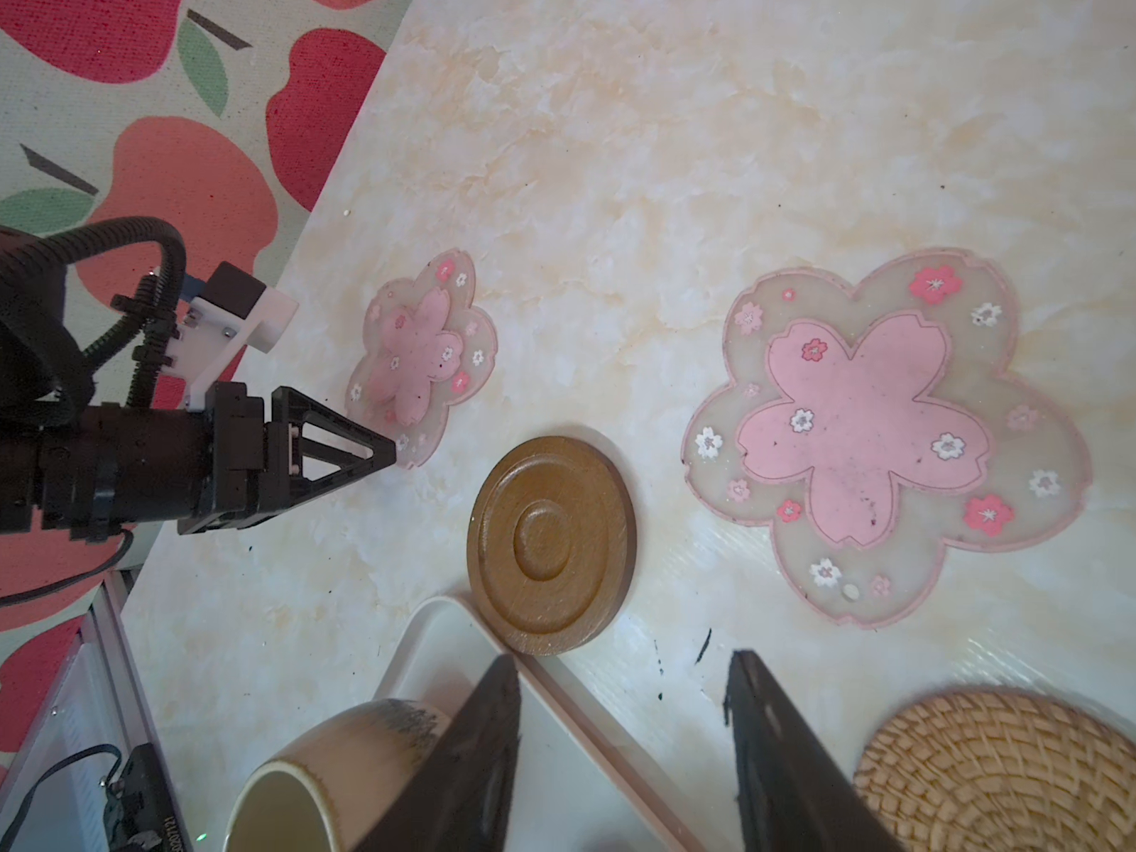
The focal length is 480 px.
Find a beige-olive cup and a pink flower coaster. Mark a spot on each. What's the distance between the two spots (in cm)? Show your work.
Beige-olive cup: pixel (319, 794), depth: about 19.3 cm
Pink flower coaster: pixel (873, 441), depth: about 20.5 cm
Offset in the image plane: about 26.6 cm
Depth offset = 20.5 - 19.3 = 1.2 cm
Distance = sqrt(offset in the image plane^2 + depth offset^2) = sqrt(26.6^2 + 1.2^2) = 26.6 cm
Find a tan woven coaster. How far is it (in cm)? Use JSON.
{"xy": [992, 770], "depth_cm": 16.6}
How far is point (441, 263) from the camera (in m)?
0.371
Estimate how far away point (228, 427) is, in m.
0.249
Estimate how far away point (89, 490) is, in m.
0.225
